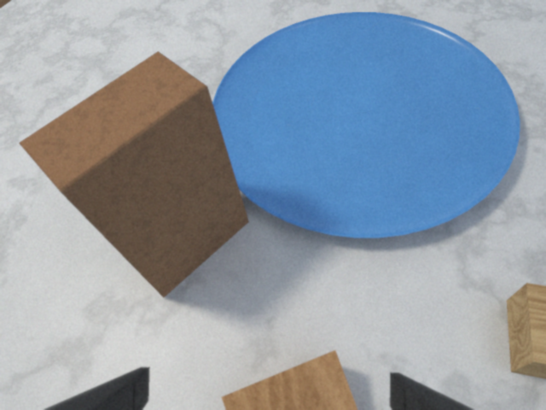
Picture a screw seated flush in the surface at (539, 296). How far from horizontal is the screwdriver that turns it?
about 90 deg
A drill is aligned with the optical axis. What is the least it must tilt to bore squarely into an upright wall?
about 58 deg
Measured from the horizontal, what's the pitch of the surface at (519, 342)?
about 90 deg
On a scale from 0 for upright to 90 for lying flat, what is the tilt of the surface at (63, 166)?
about 90 deg
